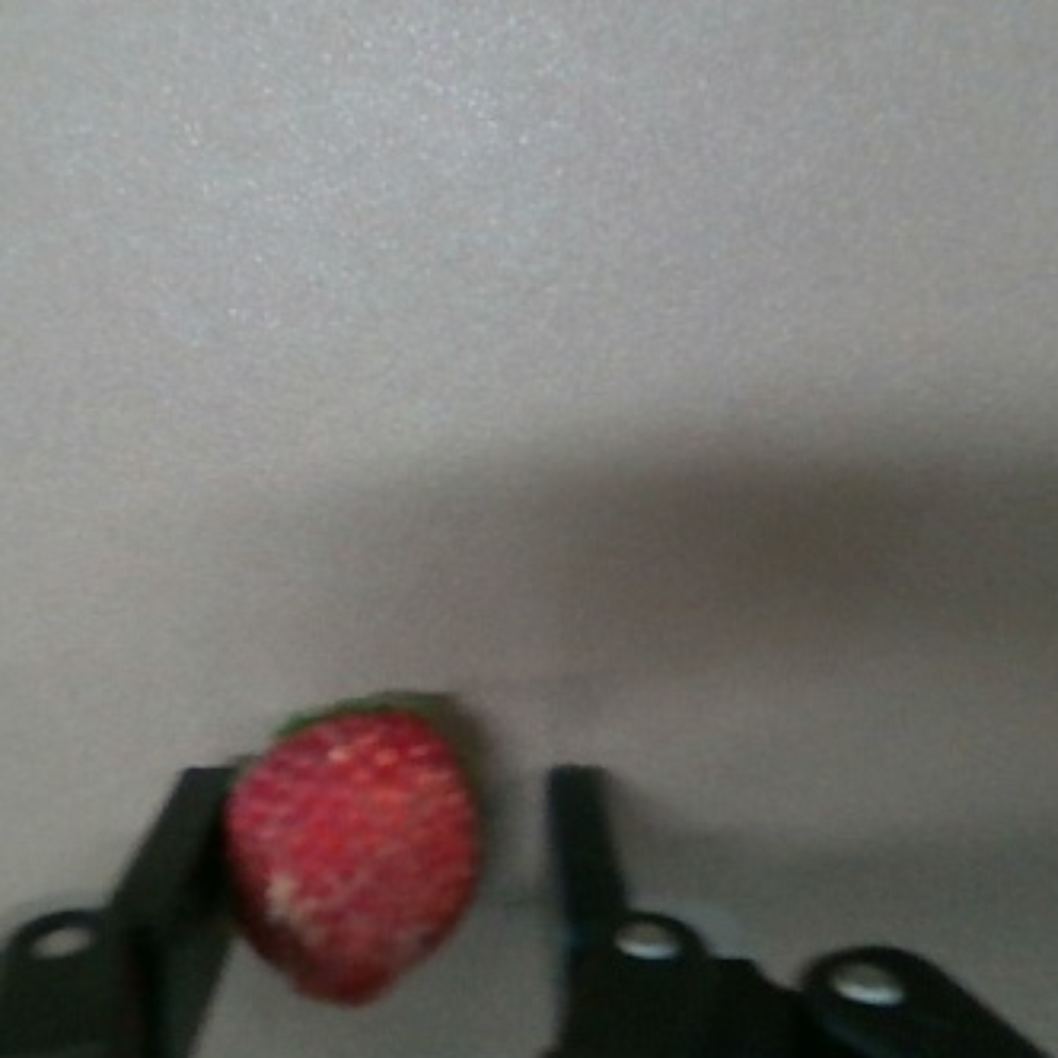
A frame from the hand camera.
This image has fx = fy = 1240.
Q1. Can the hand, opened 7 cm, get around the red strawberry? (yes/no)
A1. yes

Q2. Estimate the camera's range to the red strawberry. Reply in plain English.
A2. From the viewpoint of this photo, the red strawberry is 13.3 cm away.

